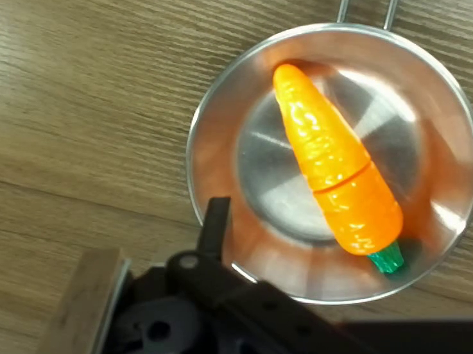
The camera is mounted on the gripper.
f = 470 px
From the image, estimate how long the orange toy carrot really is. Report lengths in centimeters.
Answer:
11.5
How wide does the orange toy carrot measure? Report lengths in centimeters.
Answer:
3.1
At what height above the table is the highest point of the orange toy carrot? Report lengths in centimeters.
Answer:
3.8
